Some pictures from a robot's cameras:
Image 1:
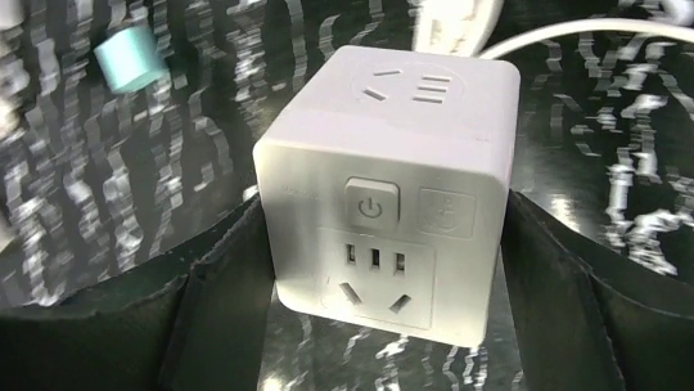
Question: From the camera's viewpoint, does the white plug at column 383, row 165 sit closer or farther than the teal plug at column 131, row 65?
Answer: Closer.

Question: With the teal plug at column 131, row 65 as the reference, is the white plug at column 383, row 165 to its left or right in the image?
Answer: Right.

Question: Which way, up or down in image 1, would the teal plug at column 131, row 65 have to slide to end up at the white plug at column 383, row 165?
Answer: Down.

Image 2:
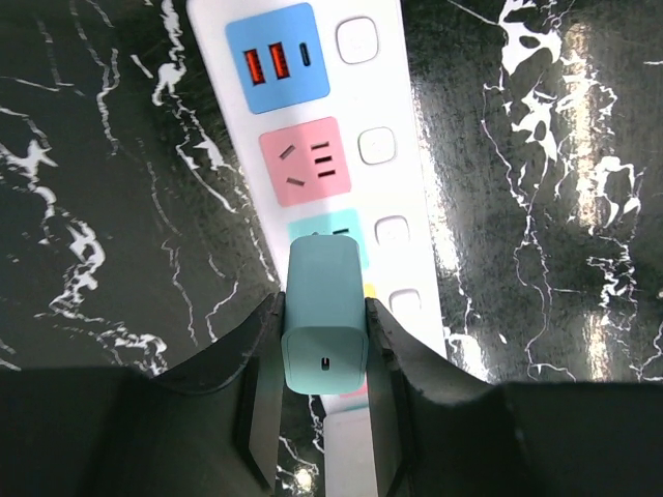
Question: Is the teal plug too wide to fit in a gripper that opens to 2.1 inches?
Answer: No.

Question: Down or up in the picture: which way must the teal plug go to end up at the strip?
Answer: Up.

